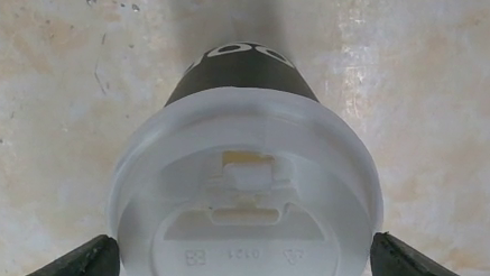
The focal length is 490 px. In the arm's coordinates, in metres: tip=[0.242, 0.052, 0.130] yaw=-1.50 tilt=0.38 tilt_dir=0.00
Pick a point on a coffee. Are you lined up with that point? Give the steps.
Coffee: pixel (245, 205)
Spot straight below the gripper: (244, 242)
Gap right in the image: about 0.000 m
Gap up in the image: about 0.015 m
Image right, in the arm's axes = (cos(yaw), sin(yaw)) = (cos(-1.50), sin(-1.50)) = (0.071, -0.997)
Image up, in the arm's axes = (-sin(yaw), cos(yaw)) = (0.997, 0.071)
Move = gap right * image right + gap up * image up = 0.000 * (0.071, -0.997) + 0.015 * (0.997, 0.071) = (0.015, 0.001) m
New position = tip + move = (0.242, 0.052) + (0.015, 0.001) = (0.257, 0.053) m
Distance to move = sqrt(0.015^2 + 0.001^2) = 0.015 m
Lined up (within 0.02 m)? 0.015 < 0.02, so yes
